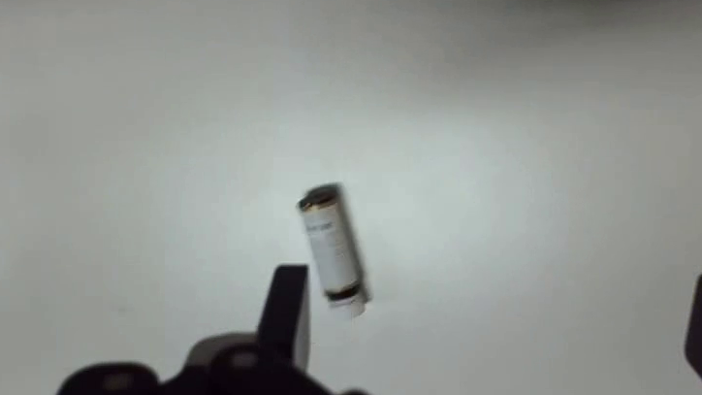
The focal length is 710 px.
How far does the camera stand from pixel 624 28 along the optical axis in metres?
0.40

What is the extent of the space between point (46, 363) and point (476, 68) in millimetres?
360

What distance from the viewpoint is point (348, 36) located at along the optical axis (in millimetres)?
424

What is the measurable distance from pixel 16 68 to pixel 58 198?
0.09m

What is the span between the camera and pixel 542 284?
434 mm

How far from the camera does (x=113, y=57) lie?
0.45 m

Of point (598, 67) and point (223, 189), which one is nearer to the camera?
point (598, 67)

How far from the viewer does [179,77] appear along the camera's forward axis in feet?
1.47

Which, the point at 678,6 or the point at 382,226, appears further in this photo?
the point at 382,226

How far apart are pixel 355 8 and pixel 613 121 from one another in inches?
6.44

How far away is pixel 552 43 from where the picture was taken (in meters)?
0.41

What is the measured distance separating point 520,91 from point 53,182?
1.004ft

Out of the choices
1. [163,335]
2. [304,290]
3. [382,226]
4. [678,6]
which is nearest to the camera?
[304,290]

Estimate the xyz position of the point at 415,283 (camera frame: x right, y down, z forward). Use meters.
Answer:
(0.041, 0.055, 0.448)

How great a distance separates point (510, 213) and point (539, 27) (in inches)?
4.30

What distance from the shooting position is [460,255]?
439mm

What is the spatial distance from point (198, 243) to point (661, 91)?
29.8cm

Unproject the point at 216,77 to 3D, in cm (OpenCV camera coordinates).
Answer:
(-8.3, -7.4, 44.2)

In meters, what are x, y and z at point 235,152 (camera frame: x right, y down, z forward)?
(-0.073, -0.028, 0.451)

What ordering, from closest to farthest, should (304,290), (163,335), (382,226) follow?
1. (304,290)
2. (382,226)
3. (163,335)

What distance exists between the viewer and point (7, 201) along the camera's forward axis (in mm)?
486

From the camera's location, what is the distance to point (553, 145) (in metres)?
0.42

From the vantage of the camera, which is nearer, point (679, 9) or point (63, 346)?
point (679, 9)
